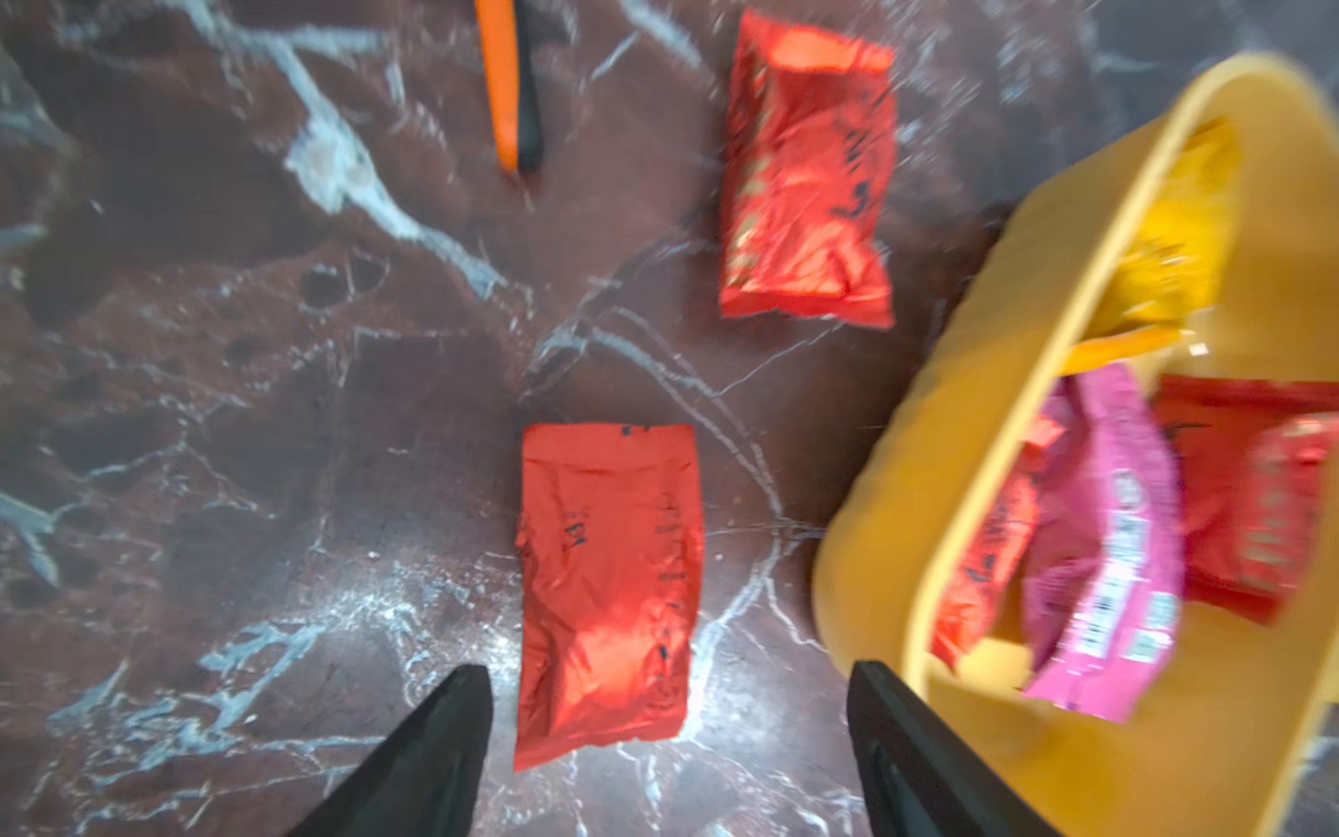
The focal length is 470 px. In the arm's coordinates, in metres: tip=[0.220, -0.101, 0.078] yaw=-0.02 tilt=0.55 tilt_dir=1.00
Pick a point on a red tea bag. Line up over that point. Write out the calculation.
Red tea bag: pixel (611, 495)
Where the gripper would land: (625, 604)
Offset right in the picture ~ -0.002 m
Offset up in the picture ~ 0.028 m
Picture right, in the arm's axes = (cos(yaw), sin(yaw)) = (cos(-0.02), sin(-0.02)) = (1.000, -0.020)
Picture up, in the arm's axes = (-sin(yaw), cos(yaw)) = (0.020, 1.000)
Move = offset right * picture right + offset up * picture up = -0.002 * (1.000, -0.020) + 0.028 * (0.020, 1.000) = (-0.001, 0.028) m
Target = tip + move = (0.220, -0.101) + (-0.001, 0.028) = (0.219, -0.073) m
Distance to move = sqrt((-0.001)**2 + 0.028**2) = 0.028 m
Lined up to begin with (within 0.02 m)? 0.028 >= 0.02, so no
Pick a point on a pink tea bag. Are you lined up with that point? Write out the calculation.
Pink tea bag: pixel (1104, 570)
Where the gripper would land: (625, 604)
Offset right in the picture ~ 0.167 m
Offset up in the picture ~ -0.002 m
Picture right, in the arm's axes = (cos(yaw), sin(yaw)) = (cos(-0.02), sin(-0.02)) = (1.000, -0.020)
Picture up, in the arm's axes = (-sin(yaw), cos(yaw)) = (0.020, 1.000)
Move = offset right * picture right + offset up * picture up = 0.167 * (1.000, -0.020) + (-0.002) * (0.020, 1.000) = (0.167, -0.005) m
Target = tip + move = (0.220, -0.101) + (0.167, -0.005) = (0.387, -0.106) m
Distance to move = sqrt(0.167**2 + (-0.005)**2) = 0.167 m
Lined up (within 0.02 m)? 0.167 >= 0.02, so no
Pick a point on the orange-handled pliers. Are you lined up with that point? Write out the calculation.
Orange-handled pliers: pixel (513, 100)
Where the gripper would land: (625, 604)
Offset right in the picture ~ -0.030 m
Offset up in the picture ~ 0.134 m
Picture right, in the arm's axes = (cos(yaw), sin(yaw)) = (cos(-0.02), sin(-0.02)) = (1.000, -0.020)
Picture up, in the arm's axes = (-sin(yaw), cos(yaw)) = (0.020, 1.000)
Move = offset right * picture right + offset up * picture up = -0.030 * (1.000, -0.020) + 0.134 * (0.020, 1.000) = (-0.027, 0.135) m
Target = tip + move = (0.220, -0.101) + (-0.027, 0.135) = (0.193, 0.034) m
Distance to move = sqrt((-0.027)**2 + 0.135**2) = 0.138 m
Lined up (within 0.02 m)? 0.138 >= 0.02, so no
